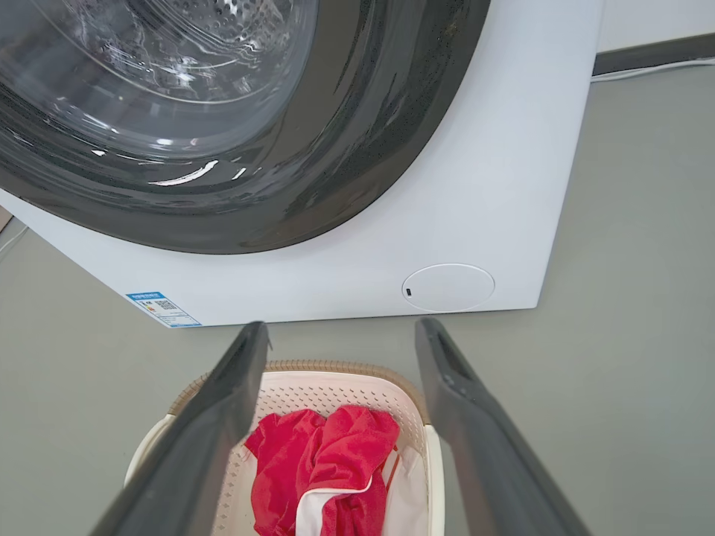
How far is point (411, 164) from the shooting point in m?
0.330

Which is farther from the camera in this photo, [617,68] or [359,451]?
[617,68]

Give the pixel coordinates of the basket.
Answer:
(321, 387)

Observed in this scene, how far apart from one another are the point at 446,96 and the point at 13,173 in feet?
1.371

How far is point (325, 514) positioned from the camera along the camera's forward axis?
34.4 centimetres

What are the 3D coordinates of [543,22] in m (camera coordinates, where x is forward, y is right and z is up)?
(0.256, 0.122, 0.161)

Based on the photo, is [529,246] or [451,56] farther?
[529,246]

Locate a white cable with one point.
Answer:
(700, 62)

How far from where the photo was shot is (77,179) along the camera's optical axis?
36.9 cm

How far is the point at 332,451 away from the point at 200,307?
278 mm

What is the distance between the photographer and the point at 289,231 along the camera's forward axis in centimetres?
37.0

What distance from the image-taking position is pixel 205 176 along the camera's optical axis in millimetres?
363

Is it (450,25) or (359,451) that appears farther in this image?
(359,451)

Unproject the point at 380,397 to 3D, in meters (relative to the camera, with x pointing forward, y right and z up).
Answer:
(0.389, 0.025, -0.140)

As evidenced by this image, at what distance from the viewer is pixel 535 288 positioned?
0.466 meters

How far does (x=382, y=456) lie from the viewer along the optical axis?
1.252 feet

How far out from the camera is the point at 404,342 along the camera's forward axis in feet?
1.778

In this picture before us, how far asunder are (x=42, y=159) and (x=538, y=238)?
0.517m

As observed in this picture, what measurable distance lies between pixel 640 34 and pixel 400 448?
996 mm
